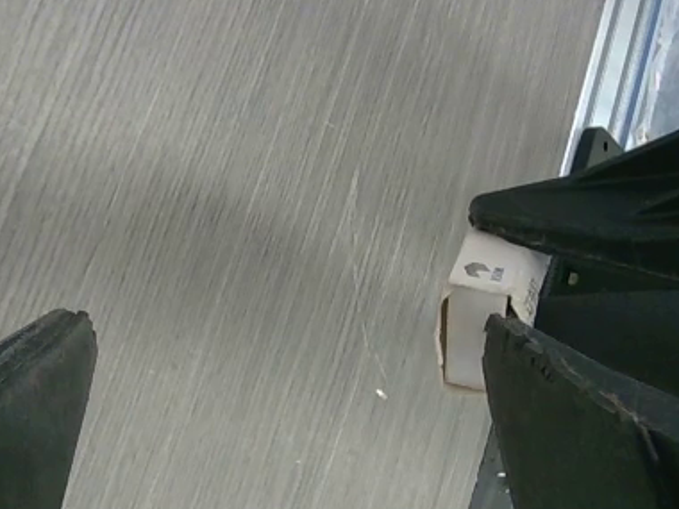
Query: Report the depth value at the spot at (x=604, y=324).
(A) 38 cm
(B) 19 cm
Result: B
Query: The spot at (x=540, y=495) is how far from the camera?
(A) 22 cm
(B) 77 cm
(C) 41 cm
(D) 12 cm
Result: D
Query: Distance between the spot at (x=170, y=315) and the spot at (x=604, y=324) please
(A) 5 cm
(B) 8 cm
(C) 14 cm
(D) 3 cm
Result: C
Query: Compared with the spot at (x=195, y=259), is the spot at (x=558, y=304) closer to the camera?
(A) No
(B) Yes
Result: B
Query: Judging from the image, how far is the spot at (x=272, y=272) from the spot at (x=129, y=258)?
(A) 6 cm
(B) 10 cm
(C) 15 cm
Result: A
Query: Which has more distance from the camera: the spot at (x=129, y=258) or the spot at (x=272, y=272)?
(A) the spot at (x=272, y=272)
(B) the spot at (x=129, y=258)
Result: A
